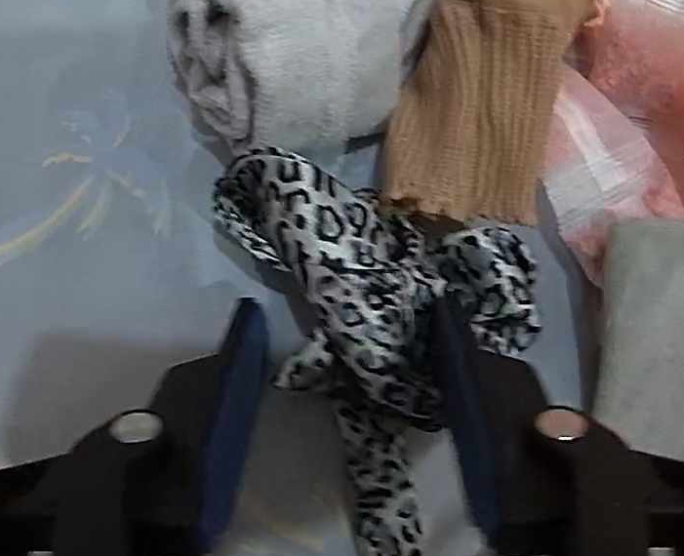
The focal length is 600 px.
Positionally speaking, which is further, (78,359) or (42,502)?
(78,359)

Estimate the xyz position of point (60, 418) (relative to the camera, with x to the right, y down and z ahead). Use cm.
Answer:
(-5.9, 3.2, 11.6)

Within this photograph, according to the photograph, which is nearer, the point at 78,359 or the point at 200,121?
the point at 78,359

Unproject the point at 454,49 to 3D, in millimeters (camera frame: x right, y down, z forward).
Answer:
(25, -50, 125)

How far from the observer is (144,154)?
0.449 feet

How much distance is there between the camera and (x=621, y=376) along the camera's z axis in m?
0.13

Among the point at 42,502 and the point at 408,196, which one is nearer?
the point at 42,502

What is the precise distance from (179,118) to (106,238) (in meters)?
0.04

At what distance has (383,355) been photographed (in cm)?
11.3

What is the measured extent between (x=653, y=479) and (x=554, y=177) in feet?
0.29

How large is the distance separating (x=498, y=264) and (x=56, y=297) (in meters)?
0.10

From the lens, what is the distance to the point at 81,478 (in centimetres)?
7.5

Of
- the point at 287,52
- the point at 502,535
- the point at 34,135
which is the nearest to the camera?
the point at 502,535

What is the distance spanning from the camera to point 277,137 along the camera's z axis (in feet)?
0.39

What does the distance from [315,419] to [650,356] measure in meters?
0.08

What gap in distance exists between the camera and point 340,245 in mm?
114

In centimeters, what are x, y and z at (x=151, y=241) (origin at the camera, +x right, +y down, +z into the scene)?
(-4.3, -0.7, 13.1)

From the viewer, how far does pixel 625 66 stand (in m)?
0.15

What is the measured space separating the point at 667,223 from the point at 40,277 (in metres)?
0.15

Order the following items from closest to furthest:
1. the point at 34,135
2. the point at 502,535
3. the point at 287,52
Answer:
the point at 502,535
the point at 287,52
the point at 34,135

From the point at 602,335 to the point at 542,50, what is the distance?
0.07 meters

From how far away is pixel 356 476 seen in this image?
0.12m

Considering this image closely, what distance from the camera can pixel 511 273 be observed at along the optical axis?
126 millimetres
